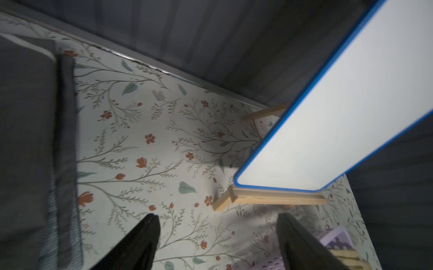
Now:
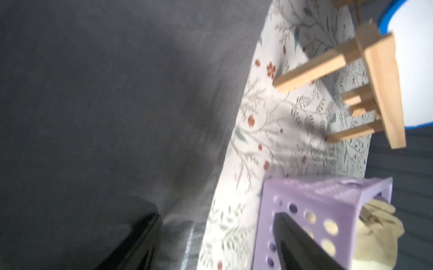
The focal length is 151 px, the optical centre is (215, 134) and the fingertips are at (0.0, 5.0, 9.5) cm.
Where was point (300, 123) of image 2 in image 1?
[249, 214]
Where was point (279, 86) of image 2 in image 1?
[219, 207]
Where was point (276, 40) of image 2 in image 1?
[206, 179]
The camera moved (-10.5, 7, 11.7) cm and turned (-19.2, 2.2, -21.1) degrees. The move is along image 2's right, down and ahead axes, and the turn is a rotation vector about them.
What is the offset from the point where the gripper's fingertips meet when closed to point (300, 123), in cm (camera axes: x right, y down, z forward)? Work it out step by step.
Match in image 1: (249, 214)
Lens distortion: small
Without the rotation = (249, 214) rotated by (19.2, -2.2, 21.1) degrees = (221, 163)
Disparity in x = 221 − 300 = -79 px
Pixels from centre = 221 − 215 = 6 px
Depth = (focal length × move right − pixels from centre × move ahead) / disparity = (151 × (-10.5) − 6 × 11.7) / (-79) = (-1585.5 − 70.2) / (-79) = -1655.7 / (-79) = 21.0 cm
Right of the camera = (x − centre x) × depth / focal length = (300 − 215) × 21.0 / 151 = 11.8 cm
Down from the camera = (y − centre y) × depth / focal length = (123 − 134) × 21.0 / 151 = -1.5 cm
From the fingertips = (right, down, depth) − fingertips = (11.8, -1.5, 21.0) − (0.0, 5.0, 9.5) = (11.8, -6.5, 11.5) cm
Between the fingers? no
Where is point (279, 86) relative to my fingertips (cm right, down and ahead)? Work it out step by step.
Match in image 1: (219, 207)
Lens distortion: small
Without the rotation = (219, 207) rotated by (19.2, -2.2, 21.1) degrees = (198, 149)
Disparity in x = 198 − 279 = -81 px
Pixels from centre = 198 − 215 = -17 px
Depth = (focal length × move right − pixels from centre × move ahead) / disparity = (151 × (-10.5) − (-17) × 11.7) / (-81) = (-1585.5 − (-198.9)) / (-81) = -1386.6 / (-81) = 17.1 cm
Right of the camera ≈ 7.2 cm
Down from the camera ≈ -5.2 cm
From the fingertips = (right, down, depth) − fingertips = (7.2, -5.2, 17.1) − (0.0, 5.0, 9.5) = (7.2, -10.2, 7.6) cm
Between the fingers? no
